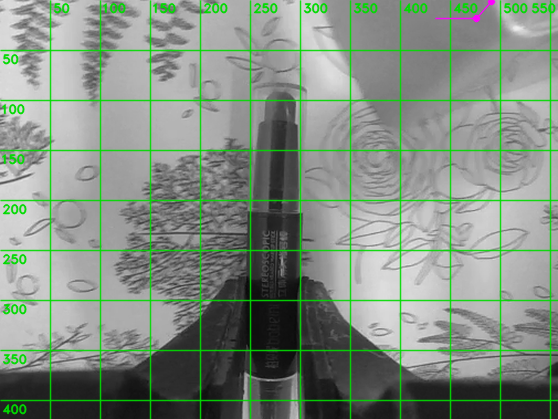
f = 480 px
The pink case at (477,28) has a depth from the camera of nine centimetres.
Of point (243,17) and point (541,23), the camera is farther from point (243,17).
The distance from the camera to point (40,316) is fifteen centimetres.
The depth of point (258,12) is fifteen centimetres.
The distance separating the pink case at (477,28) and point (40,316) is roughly fourteen centimetres.
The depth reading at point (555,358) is sixteen centimetres.
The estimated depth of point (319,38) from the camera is fifteen centimetres.
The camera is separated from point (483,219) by sixteen centimetres.
